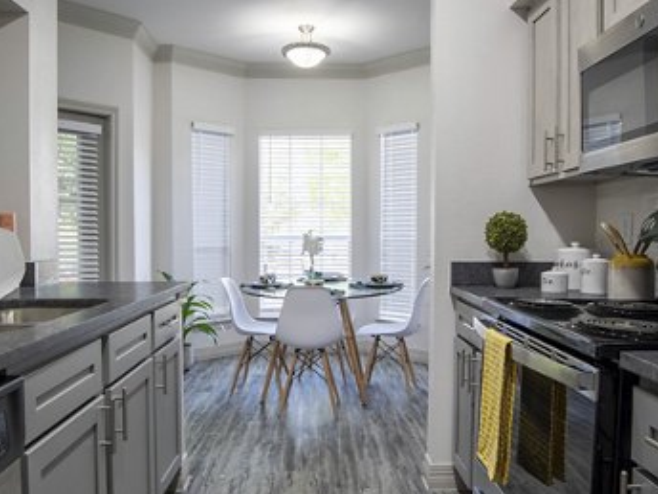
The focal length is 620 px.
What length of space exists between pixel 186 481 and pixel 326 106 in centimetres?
409

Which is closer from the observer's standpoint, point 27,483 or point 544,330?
point 27,483

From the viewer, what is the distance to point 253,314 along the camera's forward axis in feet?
19.9

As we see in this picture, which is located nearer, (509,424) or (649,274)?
(509,424)

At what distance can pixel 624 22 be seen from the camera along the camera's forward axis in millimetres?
1880

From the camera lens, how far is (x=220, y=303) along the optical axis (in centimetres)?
587

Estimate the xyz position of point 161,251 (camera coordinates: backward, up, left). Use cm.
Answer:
(-546, -4, 147)

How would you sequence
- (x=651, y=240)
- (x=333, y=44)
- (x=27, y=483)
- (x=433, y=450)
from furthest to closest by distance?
1. (x=333, y=44)
2. (x=433, y=450)
3. (x=651, y=240)
4. (x=27, y=483)

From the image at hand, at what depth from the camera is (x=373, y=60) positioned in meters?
5.93

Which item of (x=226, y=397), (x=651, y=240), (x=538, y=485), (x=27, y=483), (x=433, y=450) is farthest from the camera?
(x=226, y=397)

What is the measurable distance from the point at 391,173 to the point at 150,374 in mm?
4013

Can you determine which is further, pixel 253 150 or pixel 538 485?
pixel 253 150

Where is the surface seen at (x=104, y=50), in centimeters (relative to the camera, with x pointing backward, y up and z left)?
(-477, 149, 171)

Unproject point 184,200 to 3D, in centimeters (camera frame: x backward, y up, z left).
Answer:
(-561, 42, 130)

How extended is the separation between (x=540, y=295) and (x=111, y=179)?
11.5 feet

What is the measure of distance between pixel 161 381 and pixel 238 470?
875mm

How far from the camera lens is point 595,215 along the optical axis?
2892 mm

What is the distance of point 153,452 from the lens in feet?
7.59

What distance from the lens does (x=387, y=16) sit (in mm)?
4799

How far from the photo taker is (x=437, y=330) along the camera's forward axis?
2924 mm

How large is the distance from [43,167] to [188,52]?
2.95 metres

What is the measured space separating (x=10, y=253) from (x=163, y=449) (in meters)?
0.96

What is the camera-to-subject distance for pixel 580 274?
8.23 feet
